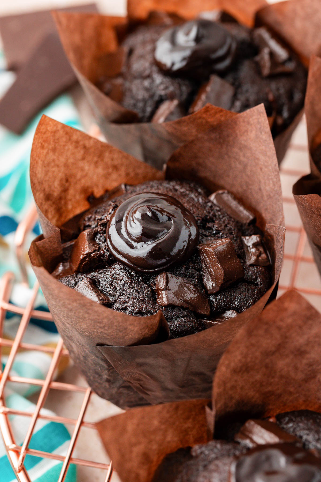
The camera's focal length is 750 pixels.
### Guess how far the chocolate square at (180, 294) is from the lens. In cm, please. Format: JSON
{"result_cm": 24.0}

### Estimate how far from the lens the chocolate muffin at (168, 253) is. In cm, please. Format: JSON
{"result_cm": 24.0}

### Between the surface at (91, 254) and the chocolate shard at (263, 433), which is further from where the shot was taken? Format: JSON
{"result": "surface at (91, 254)"}

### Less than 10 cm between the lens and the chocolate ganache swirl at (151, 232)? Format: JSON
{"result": false}

